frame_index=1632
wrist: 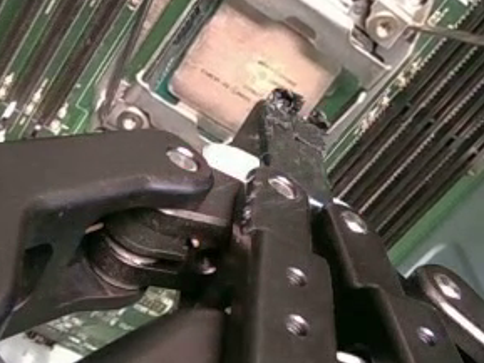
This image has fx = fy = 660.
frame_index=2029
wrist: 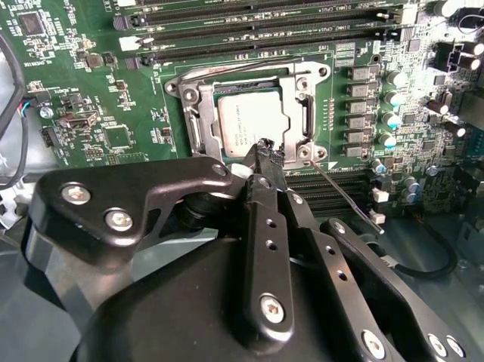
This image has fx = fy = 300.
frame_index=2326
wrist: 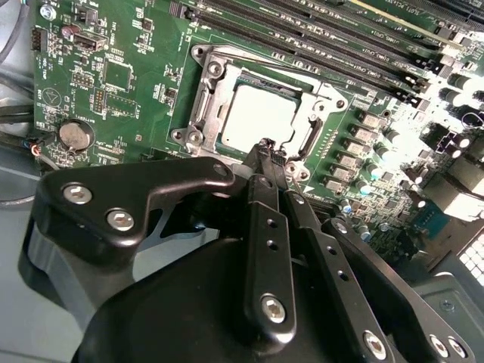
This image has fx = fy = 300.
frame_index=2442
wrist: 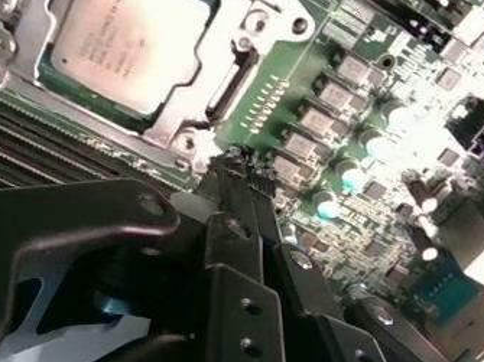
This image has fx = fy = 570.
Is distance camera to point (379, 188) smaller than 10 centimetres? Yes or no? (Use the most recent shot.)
no
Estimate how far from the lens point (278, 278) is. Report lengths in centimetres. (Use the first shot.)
9.2 centimetres
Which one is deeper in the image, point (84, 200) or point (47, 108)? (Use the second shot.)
point (47, 108)
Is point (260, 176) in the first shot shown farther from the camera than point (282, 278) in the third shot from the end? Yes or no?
yes
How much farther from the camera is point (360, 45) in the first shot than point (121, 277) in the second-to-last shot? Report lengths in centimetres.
13.1 centimetres
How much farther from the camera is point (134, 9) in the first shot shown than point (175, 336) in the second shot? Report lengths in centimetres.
14.0 centimetres
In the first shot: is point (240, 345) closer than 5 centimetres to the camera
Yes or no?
no
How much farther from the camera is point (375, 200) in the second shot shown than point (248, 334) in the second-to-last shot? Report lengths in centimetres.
14.8 centimetres
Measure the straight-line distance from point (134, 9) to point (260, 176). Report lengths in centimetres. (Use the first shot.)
9.6 centimetres
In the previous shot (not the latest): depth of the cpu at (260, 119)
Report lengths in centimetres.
19.0 centimetres
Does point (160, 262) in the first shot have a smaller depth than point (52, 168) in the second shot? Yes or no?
yes
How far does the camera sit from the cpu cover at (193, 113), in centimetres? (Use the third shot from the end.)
19.2 centimetres
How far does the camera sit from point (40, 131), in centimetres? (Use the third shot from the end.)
19.9 centimetres
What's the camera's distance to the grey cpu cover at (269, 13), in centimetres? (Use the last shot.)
18.2 centimetres
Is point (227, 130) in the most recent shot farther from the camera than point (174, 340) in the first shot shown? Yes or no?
yes
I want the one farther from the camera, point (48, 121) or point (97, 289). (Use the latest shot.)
point (48, 121)
